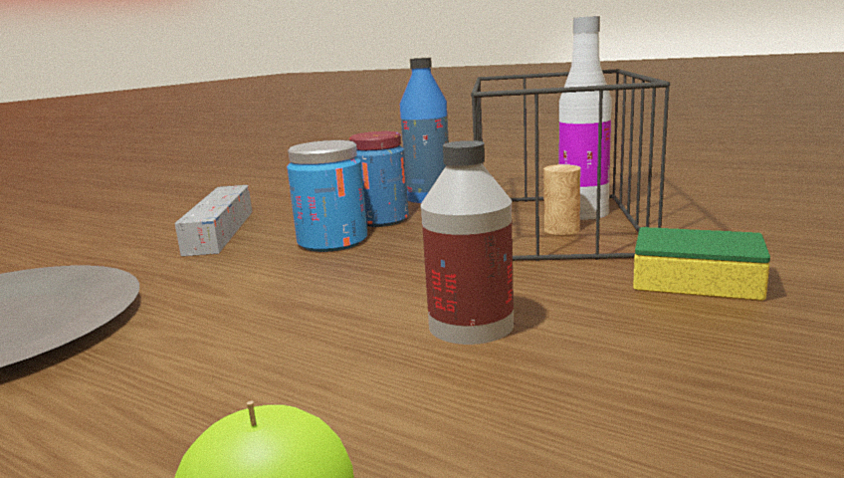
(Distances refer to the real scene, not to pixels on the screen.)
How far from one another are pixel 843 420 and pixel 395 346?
282 mm

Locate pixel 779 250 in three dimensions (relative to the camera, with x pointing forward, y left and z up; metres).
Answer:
(0.608, -0.350, -0.011)

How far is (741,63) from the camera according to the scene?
10.993ft

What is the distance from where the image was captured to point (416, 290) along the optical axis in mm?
569

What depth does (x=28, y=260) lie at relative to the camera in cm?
73.2

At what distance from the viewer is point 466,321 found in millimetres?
456

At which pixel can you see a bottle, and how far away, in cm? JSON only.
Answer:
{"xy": [423, 129], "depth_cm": 84.2}

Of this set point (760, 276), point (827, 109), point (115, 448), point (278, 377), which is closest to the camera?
point (115, 448)

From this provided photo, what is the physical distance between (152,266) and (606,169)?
53.0 centimetres

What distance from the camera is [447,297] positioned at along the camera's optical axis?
0.455 m

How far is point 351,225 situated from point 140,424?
343mm

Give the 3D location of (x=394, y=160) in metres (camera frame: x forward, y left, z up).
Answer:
(0.752, 0.033, 0.094)

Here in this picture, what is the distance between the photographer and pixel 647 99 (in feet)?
6.447

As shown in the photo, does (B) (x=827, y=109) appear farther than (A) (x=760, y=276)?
Yes

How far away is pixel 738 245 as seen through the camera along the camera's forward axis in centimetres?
51.7

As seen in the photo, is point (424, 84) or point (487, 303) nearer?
point (487, 303)

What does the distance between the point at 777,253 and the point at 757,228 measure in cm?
8.3

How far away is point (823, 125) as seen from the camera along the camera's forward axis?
1280mm
